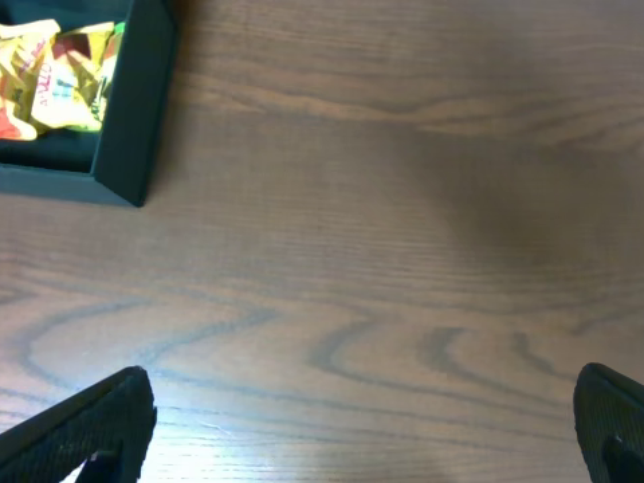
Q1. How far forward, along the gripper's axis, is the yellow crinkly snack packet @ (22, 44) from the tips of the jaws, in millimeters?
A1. 306 mm.

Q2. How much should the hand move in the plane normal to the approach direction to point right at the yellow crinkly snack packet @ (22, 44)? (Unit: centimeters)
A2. Left by 27.1 cm and up by 7.0 cm.

